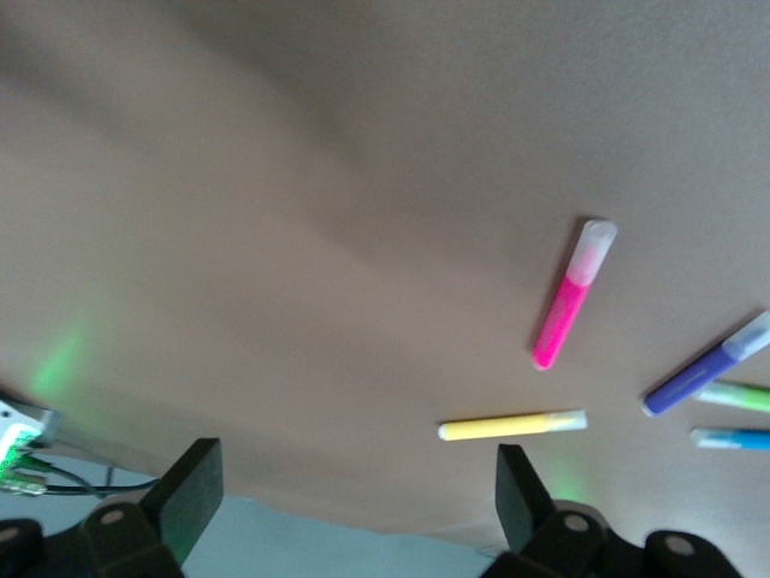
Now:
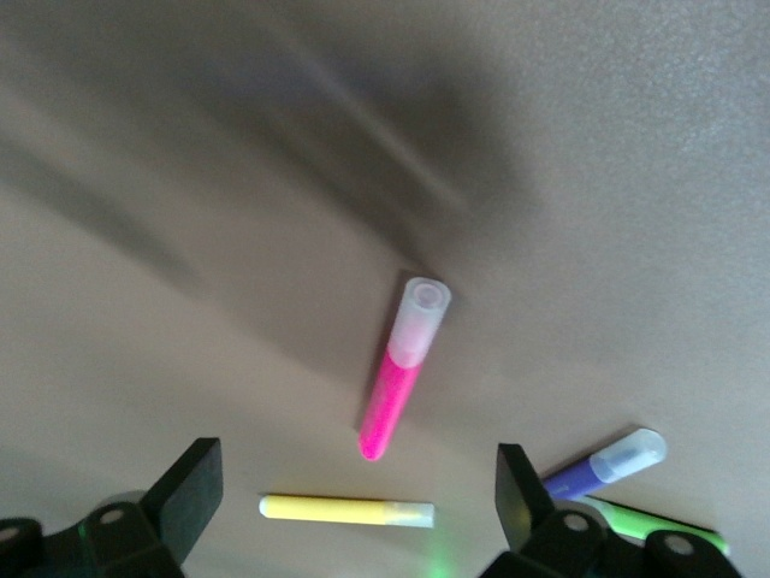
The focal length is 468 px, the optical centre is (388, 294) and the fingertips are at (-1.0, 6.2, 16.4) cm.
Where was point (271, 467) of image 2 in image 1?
[453, 395]
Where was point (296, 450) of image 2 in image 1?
[477, 376]
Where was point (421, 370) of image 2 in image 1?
[592, 286]
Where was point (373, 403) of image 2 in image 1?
[551, 319]
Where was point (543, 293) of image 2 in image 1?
[689, 215]
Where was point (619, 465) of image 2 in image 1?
[748, 344]
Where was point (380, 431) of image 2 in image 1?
[555, 341]
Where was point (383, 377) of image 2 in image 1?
[561, 297]
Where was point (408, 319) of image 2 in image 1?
[586, 250]
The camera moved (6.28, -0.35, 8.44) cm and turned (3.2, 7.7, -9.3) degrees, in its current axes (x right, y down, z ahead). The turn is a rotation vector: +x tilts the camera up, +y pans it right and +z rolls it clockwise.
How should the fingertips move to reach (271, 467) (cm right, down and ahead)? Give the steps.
Same point in image 1: (453, 395)
Lens distortion: small
Corrected for the turn = (453, 395) rotated by (-3.2, -7.7, 9.3) degrees = (371, 426)
Disparity in x = 371 - 271 = 100 px
Pixels from centre = 371 - 388 = -17 px
Depth = (focal length * move right - pixels from centre * move ahead) / disparity = (468 * 6.28 - (-17) * 8.44) / 100 = (2939.04 - (-143.48)) / 100 = 3082.52 / 100 = 30.8 cm
Right of the camera ~ -7.8 cm
Down from the camera ~ 11.5 cm
From the fingertips = (right, down, depth) - fingertips = (-7.8, 11.5, 30.8) - (-1.0, 6.2, 16.4) = (-6.8, 5.3, 14.4) cm
Between the fingers? no
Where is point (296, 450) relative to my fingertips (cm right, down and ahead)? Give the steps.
Same point in image 1: (477, 376)
Lens distortion: small
Corrected for the turn = (477, 376) rotated by (-3.2, -7.7, 9.3) degrees = (398, 410)
Disparity in x = 398 - 296 = 102 px
Pixels from centre = 398 - 388 = 10 px
Depth = (focal length * move right - pixels from centre * move ahead) / disparity = (468 * 6.28 - 10 * 8.44) / 102 = (2939.04 - 84.4) / 102 = 2854.64 / 102 = 28.0 cm
Right of the camera = (x - centre x) * depth / focal length = (296 - 388) * 28.0 / 468 = -5.5 cm
Down from the camera = (y - centre y) * depth / focal length = (450 - 294) * 28.0 / 468 = 9.3 cm
From the fingertips = (right, down, depth) - fingertips = (-5.5, 9.3, 28.0) - (-1.0, 6.2, 16.4) = (-4.5, 3.1, 11.6) cm
Between the fingers? no
